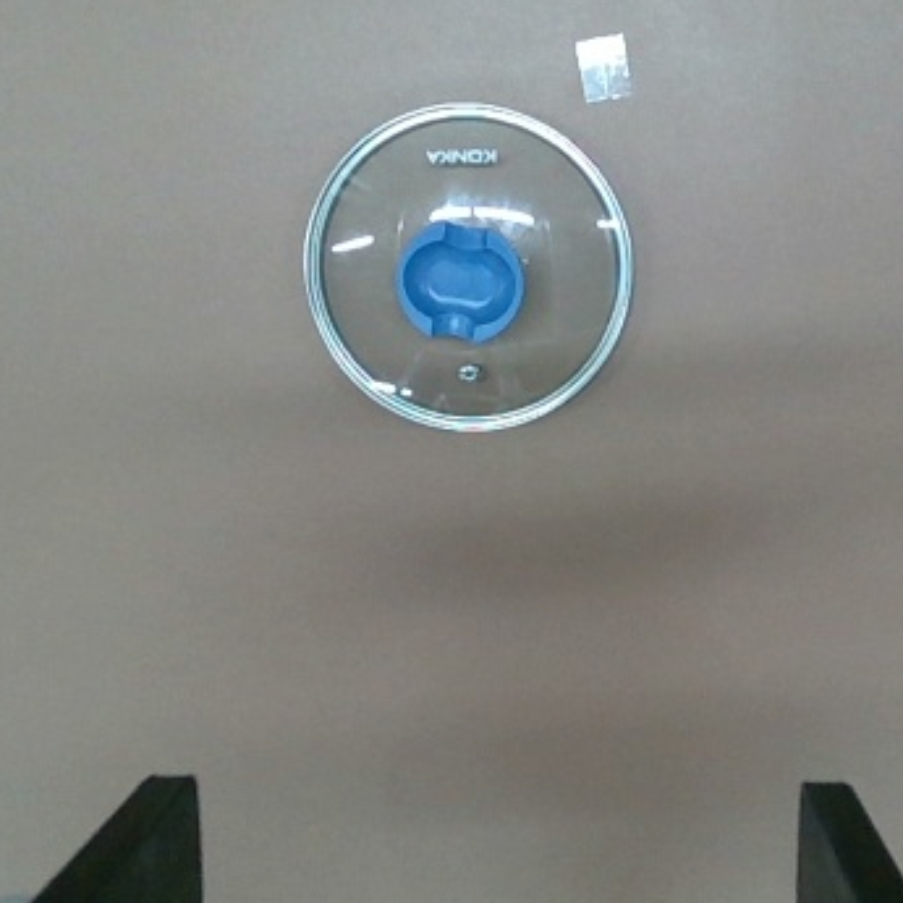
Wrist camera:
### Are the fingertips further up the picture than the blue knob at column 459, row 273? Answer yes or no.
No

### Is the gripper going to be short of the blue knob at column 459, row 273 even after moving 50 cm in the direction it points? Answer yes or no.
No

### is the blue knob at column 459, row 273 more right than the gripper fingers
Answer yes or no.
No

